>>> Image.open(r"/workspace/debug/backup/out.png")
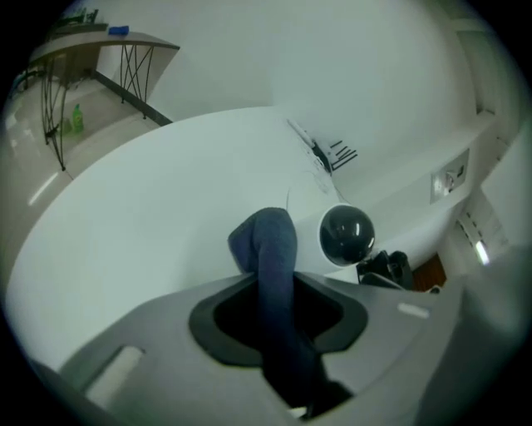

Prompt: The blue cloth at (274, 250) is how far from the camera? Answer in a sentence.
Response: Measured from the camera, the blue cloth at (274, 250) is 99 mm away.

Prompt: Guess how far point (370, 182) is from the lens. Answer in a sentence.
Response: The distance from the camera to point (370, 182) comes out to 974 mm.

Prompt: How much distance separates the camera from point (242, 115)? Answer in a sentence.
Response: Seen from the camera, point (242, 115) lies at a depth of 284 mm.

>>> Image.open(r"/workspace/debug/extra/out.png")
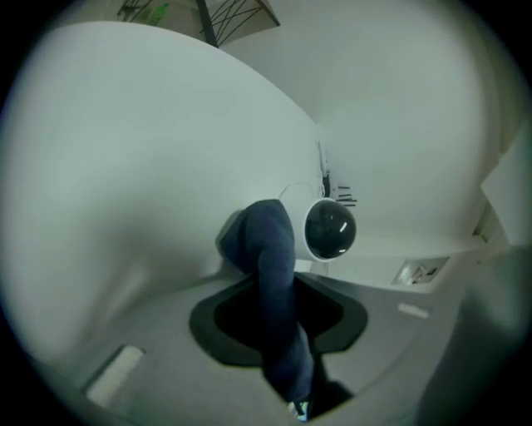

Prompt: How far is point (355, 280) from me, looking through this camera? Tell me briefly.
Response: The scene depth at point (355, 280) is 1093 mm.

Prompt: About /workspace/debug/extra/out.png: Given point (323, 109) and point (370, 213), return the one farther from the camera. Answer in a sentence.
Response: Between point (370, 213) and point (323, 109), the one that lies farther from the camera is point (370, 213).

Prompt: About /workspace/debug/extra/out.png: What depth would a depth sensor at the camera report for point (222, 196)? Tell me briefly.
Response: The image puts point (222, 196) at a depth of 100 mm.

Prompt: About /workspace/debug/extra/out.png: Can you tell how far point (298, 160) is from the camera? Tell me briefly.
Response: The z-distance from the camera to point (298, 160) is 315 mm.

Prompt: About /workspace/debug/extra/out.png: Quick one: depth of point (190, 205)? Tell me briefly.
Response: Measured from the camera, point (190, 205) is 77 mm away.

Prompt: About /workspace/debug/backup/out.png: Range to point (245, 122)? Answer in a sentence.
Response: From where the picture was taken, point (245, 122) is about 273 mm away.

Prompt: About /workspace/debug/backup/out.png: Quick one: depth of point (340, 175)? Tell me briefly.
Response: From the lens, point (340, 175) is about 1018 mm away.

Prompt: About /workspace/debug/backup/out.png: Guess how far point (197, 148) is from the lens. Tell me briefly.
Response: The distance between the lens and point (197, 148) is 138 mm.

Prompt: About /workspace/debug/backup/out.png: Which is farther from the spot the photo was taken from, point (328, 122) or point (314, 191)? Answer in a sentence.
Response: Between point (328, 122) and point (314, 191), the greater distance from the camera belongs to point (328, 122).

